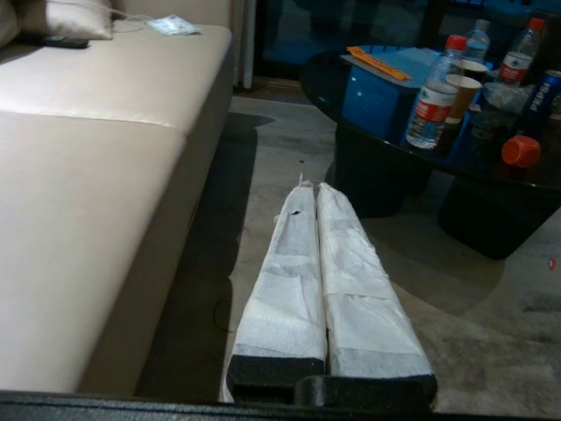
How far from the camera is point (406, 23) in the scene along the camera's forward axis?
212.8cm

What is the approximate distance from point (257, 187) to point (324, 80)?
1.518 feet

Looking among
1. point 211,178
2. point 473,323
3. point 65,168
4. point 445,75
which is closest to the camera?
point 65,168

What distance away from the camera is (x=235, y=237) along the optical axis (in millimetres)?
1143

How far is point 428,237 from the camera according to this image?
4.081 feet

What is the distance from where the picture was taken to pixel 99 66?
0.961 meters

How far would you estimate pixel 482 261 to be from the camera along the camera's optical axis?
3.898 feet

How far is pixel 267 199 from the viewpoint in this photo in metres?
1.311

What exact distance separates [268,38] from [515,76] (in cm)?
147.9

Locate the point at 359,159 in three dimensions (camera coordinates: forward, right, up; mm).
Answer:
(1107, 226, 144)

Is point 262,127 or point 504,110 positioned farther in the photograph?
point 262,127

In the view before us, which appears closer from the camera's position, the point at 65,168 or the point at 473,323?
the point at 65,168

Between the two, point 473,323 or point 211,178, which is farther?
point 211,178

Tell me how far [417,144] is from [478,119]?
292 millimetres

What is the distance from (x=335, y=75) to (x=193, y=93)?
426 mm

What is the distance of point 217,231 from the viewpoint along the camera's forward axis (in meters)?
1.157

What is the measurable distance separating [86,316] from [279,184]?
3.374 ft

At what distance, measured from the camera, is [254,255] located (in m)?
1.088

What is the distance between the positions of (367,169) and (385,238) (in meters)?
0.242

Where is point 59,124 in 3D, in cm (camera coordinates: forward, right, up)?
(72.3, -42.3, 16.3)

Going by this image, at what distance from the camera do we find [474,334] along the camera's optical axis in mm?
960

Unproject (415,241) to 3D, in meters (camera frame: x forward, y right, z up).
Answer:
(1.222, 0.433, -0.100)

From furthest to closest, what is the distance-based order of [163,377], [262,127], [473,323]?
[262,127] → [473,323] → [163,377]
